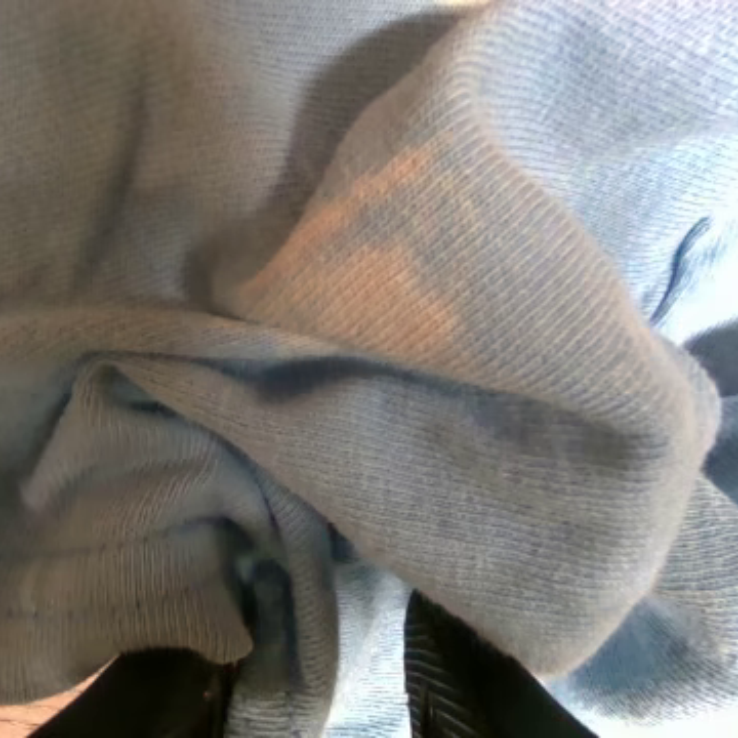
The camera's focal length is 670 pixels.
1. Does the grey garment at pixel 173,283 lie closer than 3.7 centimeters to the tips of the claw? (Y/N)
N
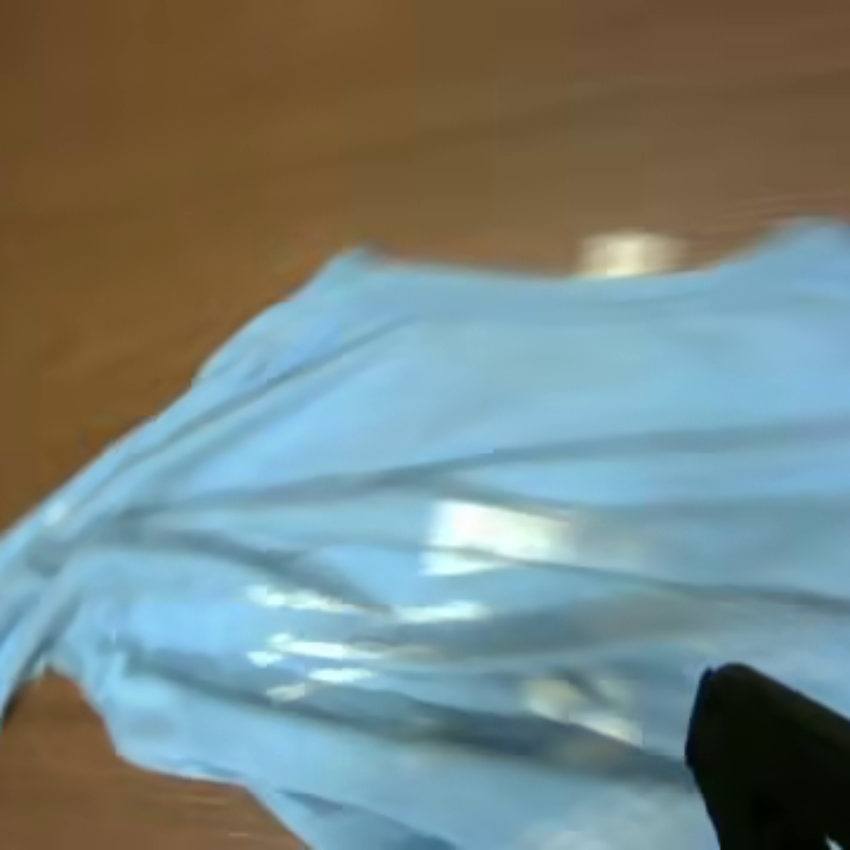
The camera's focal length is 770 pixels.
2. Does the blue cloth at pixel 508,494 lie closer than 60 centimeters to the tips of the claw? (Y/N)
Y
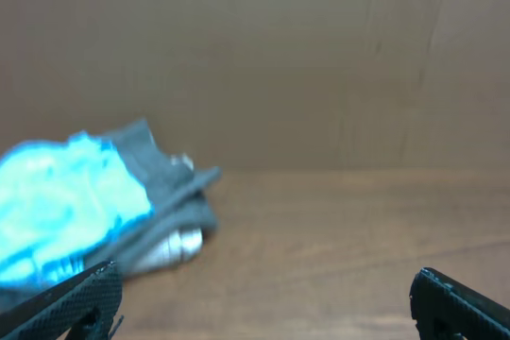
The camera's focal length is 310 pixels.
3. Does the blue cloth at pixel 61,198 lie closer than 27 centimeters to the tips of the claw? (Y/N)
N
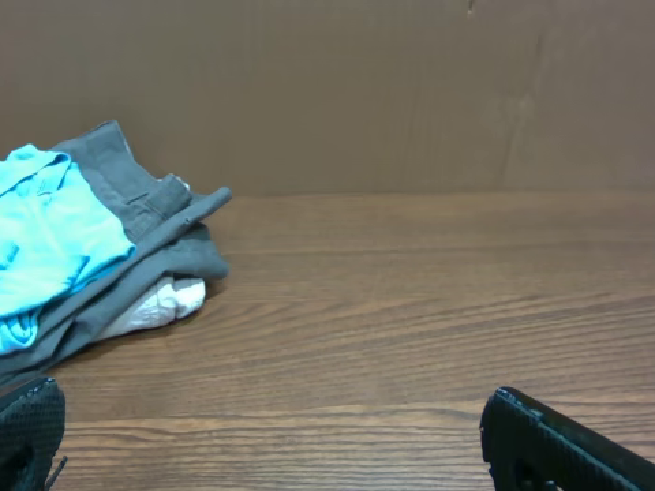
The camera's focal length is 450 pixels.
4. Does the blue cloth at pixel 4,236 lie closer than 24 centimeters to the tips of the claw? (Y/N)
N
